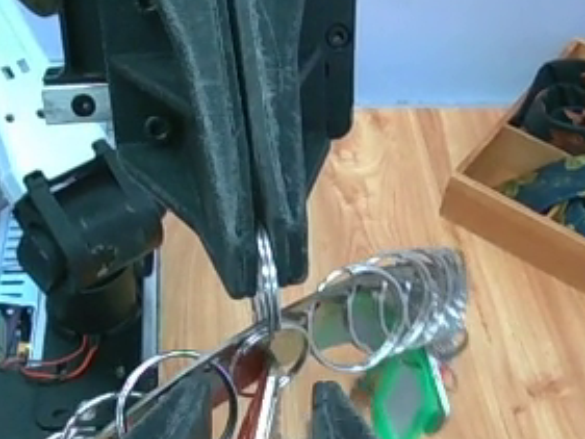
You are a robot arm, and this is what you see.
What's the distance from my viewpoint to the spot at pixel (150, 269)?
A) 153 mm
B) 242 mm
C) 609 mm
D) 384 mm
C
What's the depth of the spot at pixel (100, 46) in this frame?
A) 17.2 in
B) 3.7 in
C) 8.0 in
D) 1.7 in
C
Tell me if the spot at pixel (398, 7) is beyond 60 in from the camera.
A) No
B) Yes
A
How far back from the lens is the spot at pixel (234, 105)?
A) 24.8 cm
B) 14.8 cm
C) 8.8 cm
B
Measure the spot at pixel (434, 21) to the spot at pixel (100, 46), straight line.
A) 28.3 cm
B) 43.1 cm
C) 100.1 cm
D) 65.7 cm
D
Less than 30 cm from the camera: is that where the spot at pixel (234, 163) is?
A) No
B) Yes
B
